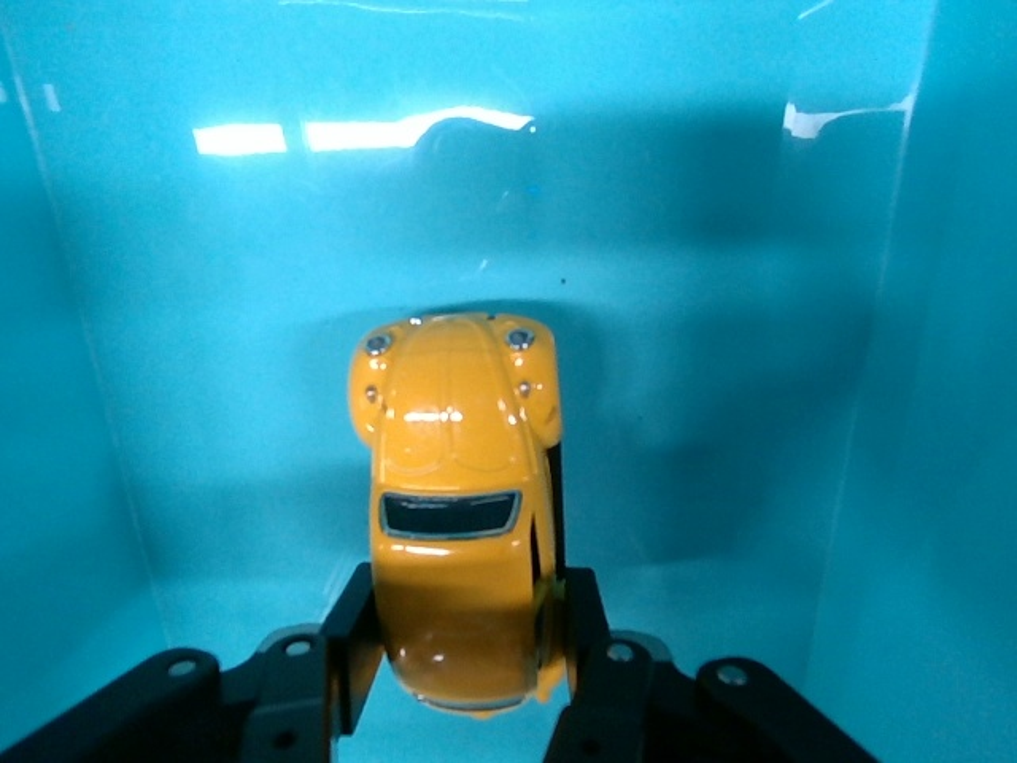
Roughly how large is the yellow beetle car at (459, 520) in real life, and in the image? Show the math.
True span ~ 9.0 cm
Endpoints: (450, 315), (468, 712)
Span in the image = sqrt((468 - 450)**2 + (712 - 315)**2) = 397 px
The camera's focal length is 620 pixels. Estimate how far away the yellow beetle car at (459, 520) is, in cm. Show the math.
Distance from the camera = focal length * true span / span in the image = 620 * 9.0 / 397 = 14.1 cm
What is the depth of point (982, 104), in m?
0.128
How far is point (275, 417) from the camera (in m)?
0.179
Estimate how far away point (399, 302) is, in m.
0.165
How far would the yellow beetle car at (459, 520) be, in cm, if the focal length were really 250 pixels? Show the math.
Distance from the camera = focal length * true span / span in the image = 250 * 9.0 / 397 = 5.7 cm
